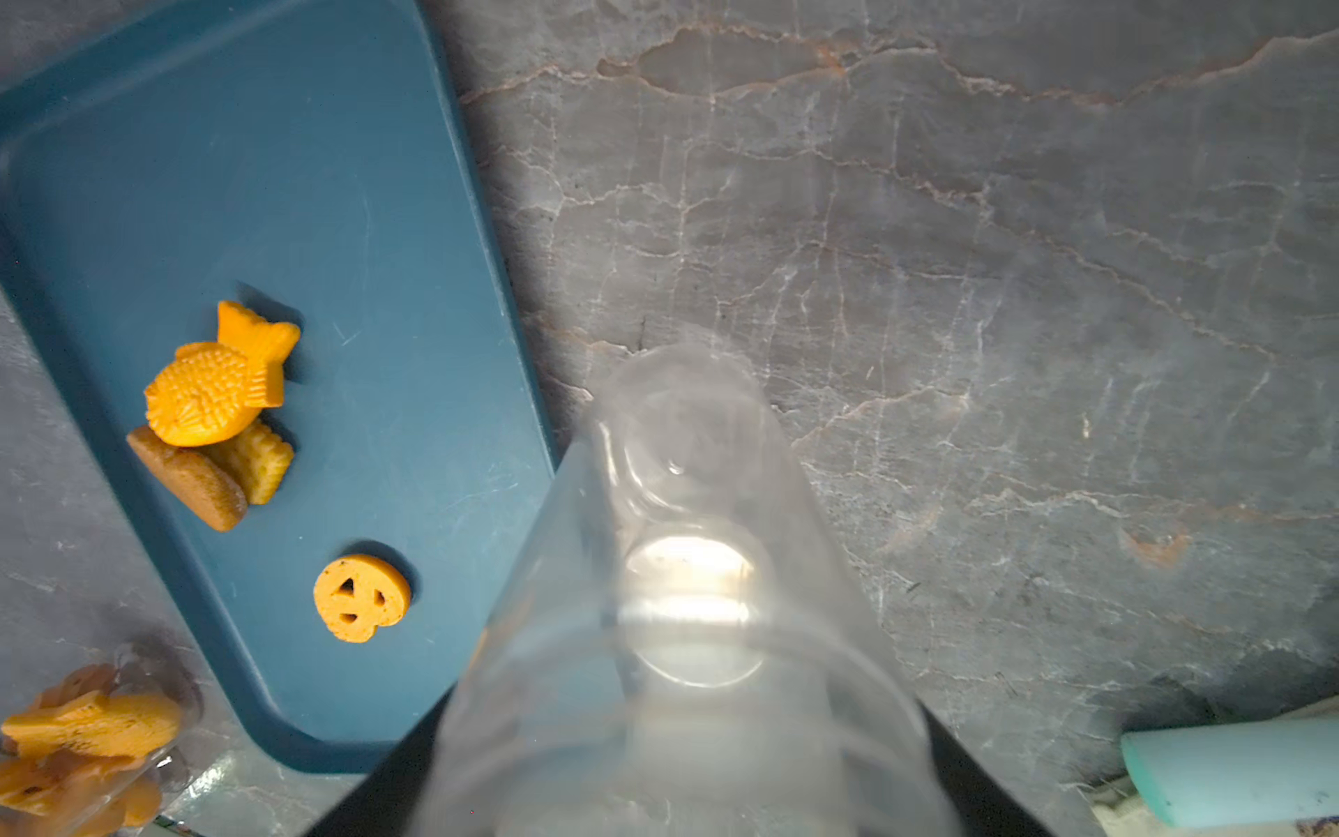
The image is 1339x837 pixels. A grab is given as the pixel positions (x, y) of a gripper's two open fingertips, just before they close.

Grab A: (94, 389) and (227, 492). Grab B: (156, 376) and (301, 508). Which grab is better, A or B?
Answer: B

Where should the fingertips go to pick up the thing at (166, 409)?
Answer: [[172, 354], [310, 464]]

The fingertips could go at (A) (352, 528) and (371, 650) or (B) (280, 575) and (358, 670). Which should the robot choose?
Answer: A

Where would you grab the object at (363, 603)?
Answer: [[322, 539], [406, 640]]

